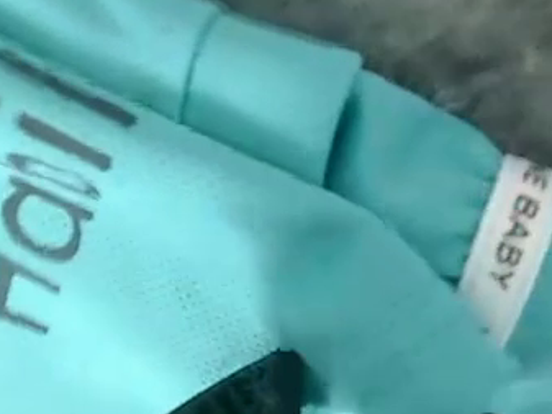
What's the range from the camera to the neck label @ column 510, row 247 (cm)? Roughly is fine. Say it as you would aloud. twelve centimetres
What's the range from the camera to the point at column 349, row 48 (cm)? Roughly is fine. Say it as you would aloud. twelve centimetres
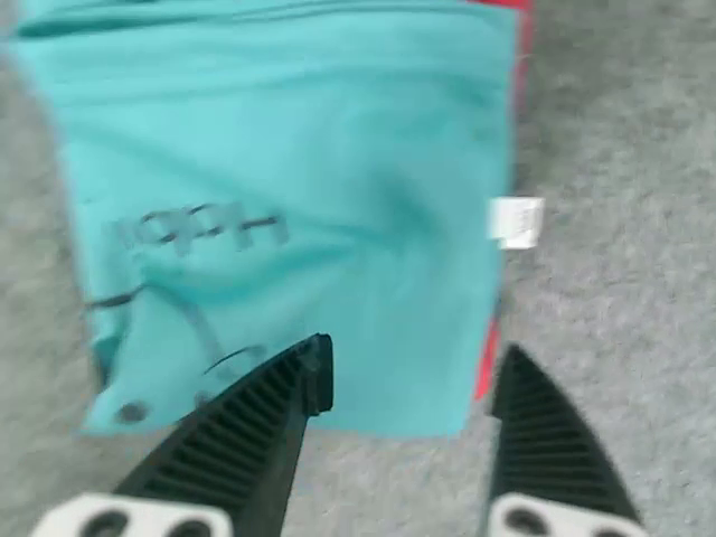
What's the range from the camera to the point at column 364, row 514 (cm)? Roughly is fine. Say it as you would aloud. twenty-six centimetres
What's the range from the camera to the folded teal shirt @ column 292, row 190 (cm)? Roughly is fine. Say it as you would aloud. eighteen centimetres
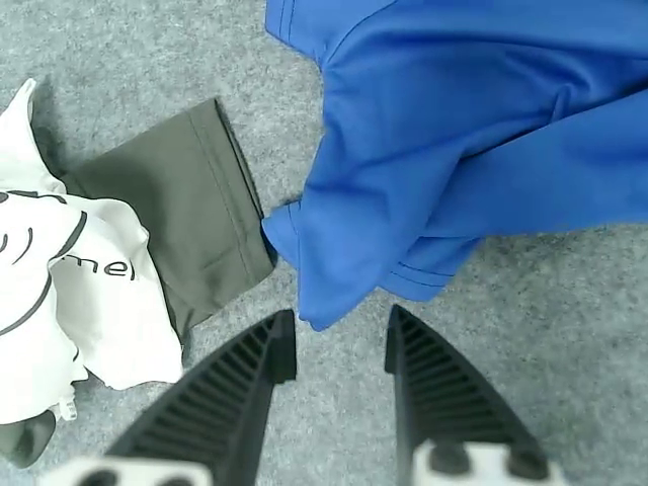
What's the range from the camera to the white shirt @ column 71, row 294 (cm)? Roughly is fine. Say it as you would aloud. twenty-three centimetres
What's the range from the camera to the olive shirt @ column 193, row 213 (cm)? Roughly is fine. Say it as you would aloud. twenty-five centimetres
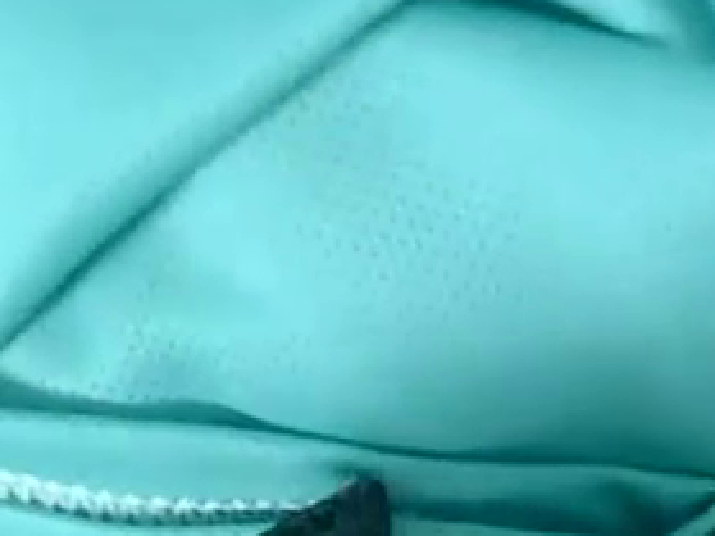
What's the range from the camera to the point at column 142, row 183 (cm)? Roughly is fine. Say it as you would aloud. thirteen centimetres
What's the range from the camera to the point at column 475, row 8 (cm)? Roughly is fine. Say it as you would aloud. twelve centimetres
